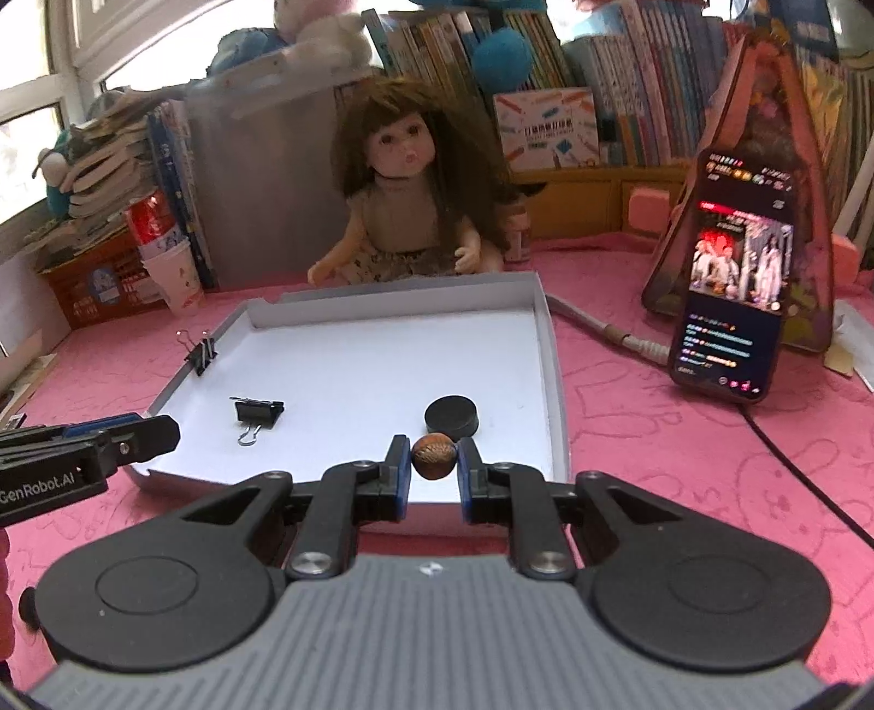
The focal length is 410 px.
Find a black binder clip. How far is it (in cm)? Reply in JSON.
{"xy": [253, 413], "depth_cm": 28.4}
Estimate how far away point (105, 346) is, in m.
0.483
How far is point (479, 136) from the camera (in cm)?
37.1
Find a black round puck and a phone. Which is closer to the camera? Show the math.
Black round puck: pixel (450, 415), depth ≈ 25.4 cm
Phone: pixel (738, 260), depth ≈ 20.9 cm
Comparison: 20.9 < 25.4
Closer to the camera: phone
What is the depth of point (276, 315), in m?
0.404
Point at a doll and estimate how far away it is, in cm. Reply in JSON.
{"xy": [420, 176], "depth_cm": 38.1}
